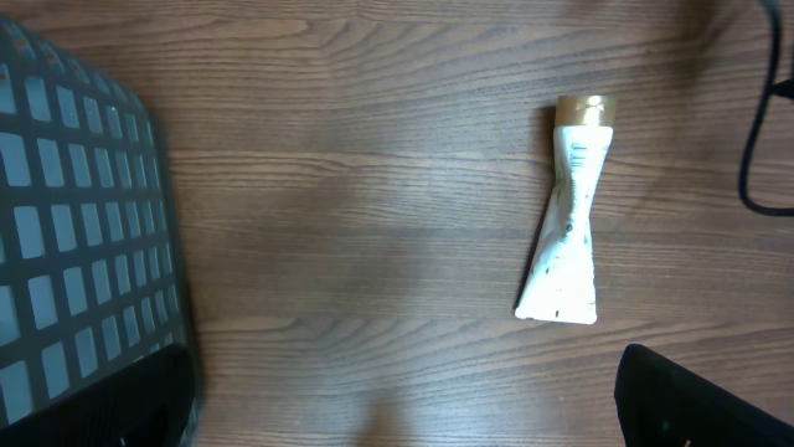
Distance from the fingertips to the tube at (558, 296): 0.318 m.
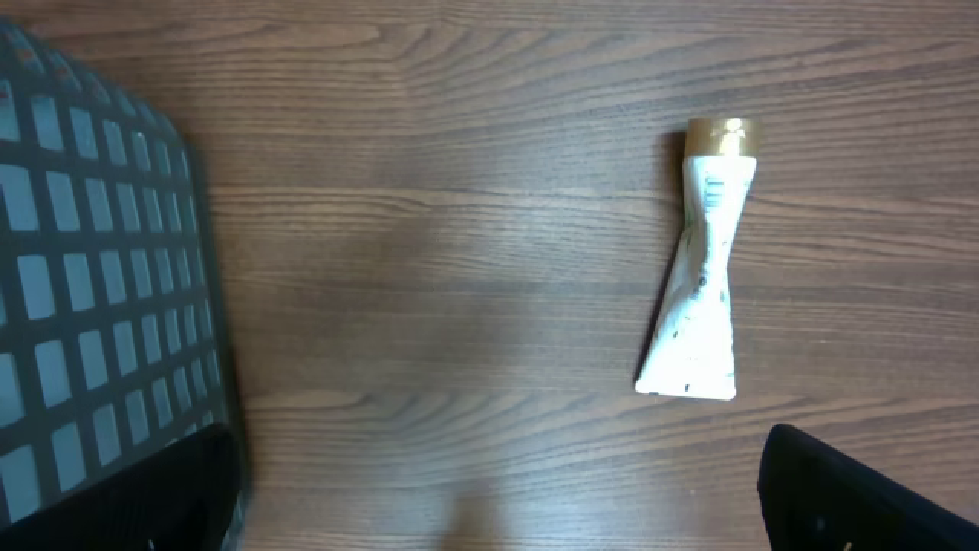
Distance from the fingertips to the barcode at (715, 184): 0.298 m.
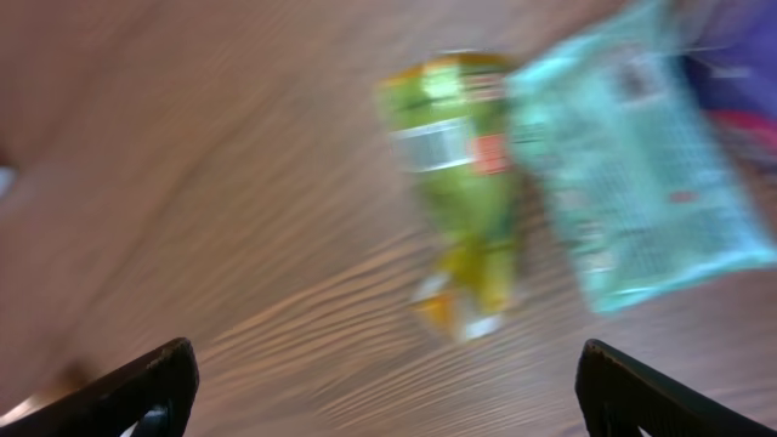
Distance from the fingertips to the barcode at (432, 145): 0.102 m.
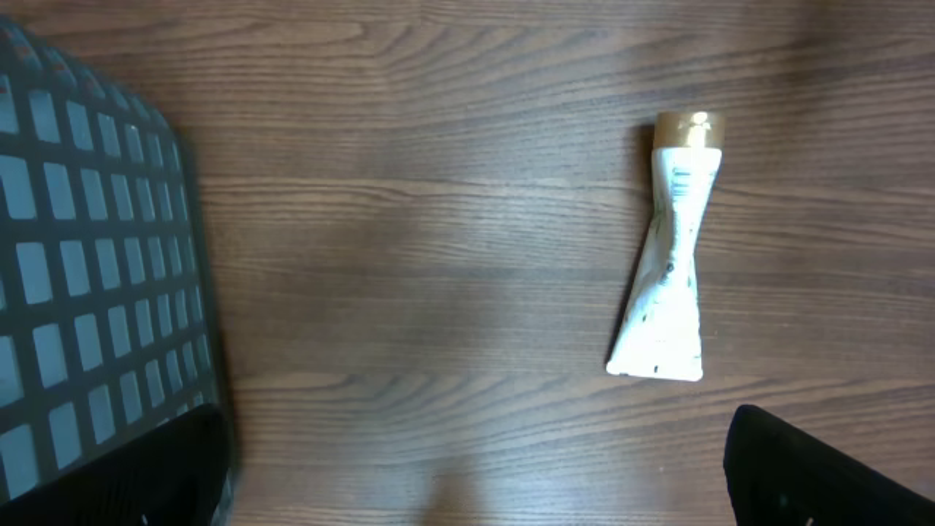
Distance from the fingertips to the tube at (658, 348): 0.318 m.
